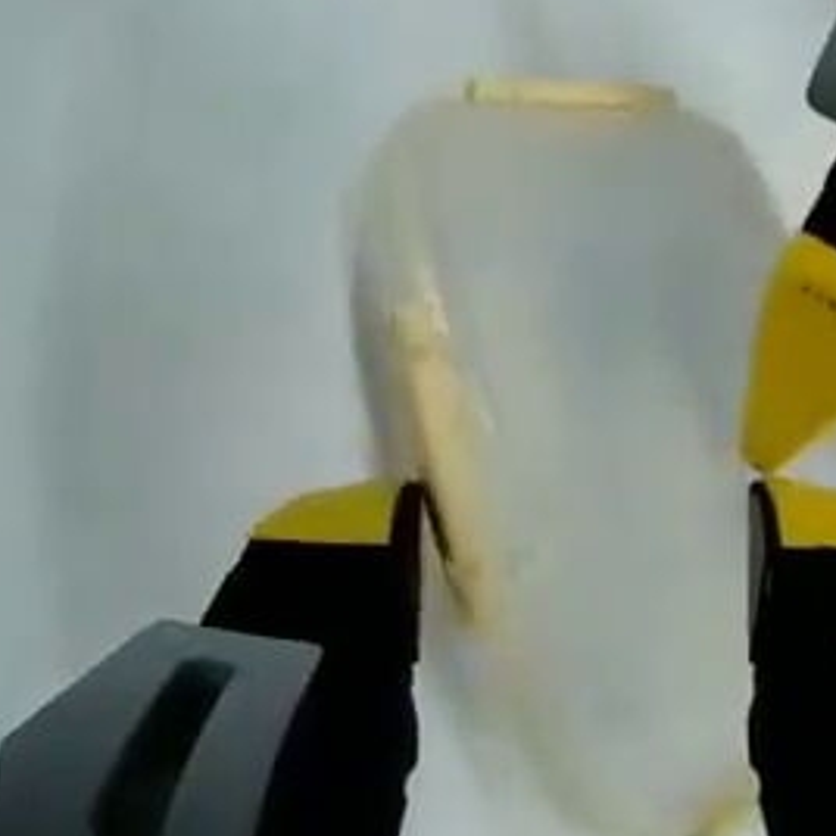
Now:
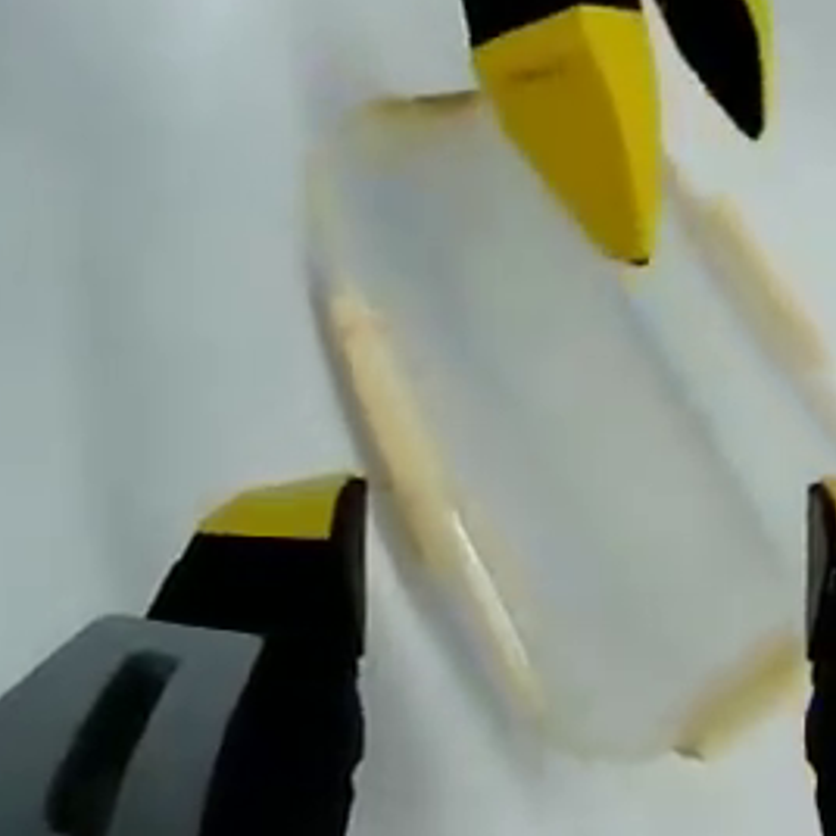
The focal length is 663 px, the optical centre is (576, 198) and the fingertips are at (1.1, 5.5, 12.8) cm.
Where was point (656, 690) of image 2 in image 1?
[670, 773]
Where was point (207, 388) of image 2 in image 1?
[223, 359]
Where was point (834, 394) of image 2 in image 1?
out of view
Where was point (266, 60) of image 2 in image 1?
[346, 2]
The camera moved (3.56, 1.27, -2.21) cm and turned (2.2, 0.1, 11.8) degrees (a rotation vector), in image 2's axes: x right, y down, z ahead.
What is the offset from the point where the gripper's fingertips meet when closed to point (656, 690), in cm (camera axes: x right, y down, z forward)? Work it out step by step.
Same point in image 1: (670, 773)
Lens distortion: too large to triangulate
Estimated depth ≈ 15.5 cm
Right of the camera ≈ 2.4 cm
Down from the camera ≈ 14.6 cm
Offset = (right, down, depth) − fingertips = (2.4, 14.6, 15.5) − (1.1, 5.5, 12.8) = (1.3, 9.1, 2.7) cm
Between the fingers? no
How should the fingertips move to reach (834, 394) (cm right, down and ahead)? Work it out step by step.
Same point in image 1: out of view, so can't triangulate
Estimated depth ≈ 24.4 cm
Right of the camera ≈ 10.4 cm
Down from the camera ≈ 7.9 cm
Offset = (right, down, depth) − fingertips = (10.4, 7.9, 24.4) − (1.1, 5.5, 12.8) = (9.3, 2.4, 11.6) cm
Between the fingers? no
